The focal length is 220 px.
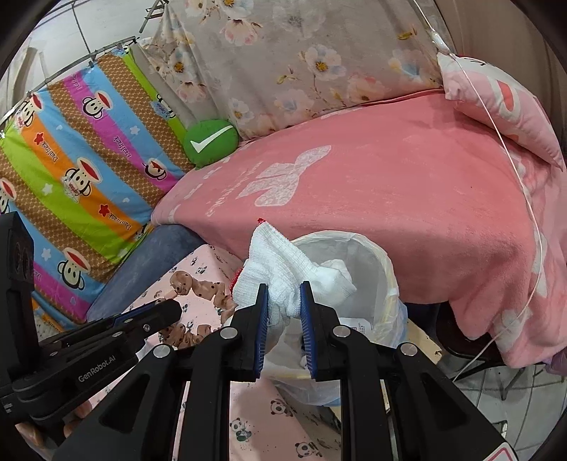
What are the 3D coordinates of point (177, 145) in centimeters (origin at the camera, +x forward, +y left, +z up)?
(115.6, 66.1, 57.9)

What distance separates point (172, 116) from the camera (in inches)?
42.90

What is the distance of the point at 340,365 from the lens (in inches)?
2.56

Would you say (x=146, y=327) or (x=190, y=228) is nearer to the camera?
(x=146, y=327)

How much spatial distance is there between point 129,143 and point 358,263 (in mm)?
1245

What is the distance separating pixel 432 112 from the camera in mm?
447

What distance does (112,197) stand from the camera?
869 millimetres

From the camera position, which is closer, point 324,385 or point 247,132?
point 324,385

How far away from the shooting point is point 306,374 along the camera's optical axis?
214 millimetres

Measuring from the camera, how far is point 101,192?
2.665 ft

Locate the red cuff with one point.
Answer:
(236,277)

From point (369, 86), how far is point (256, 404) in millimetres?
976

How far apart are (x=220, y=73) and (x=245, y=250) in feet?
3.072

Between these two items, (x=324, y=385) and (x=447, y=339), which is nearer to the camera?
(x=324, y=385)

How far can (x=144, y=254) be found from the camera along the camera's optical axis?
34.45 inches

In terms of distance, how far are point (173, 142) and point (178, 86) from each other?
35.8cm

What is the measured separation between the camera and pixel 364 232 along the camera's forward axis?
32.5 cm

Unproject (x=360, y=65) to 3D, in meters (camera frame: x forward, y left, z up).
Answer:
(0.590, -0.282, 0.644)
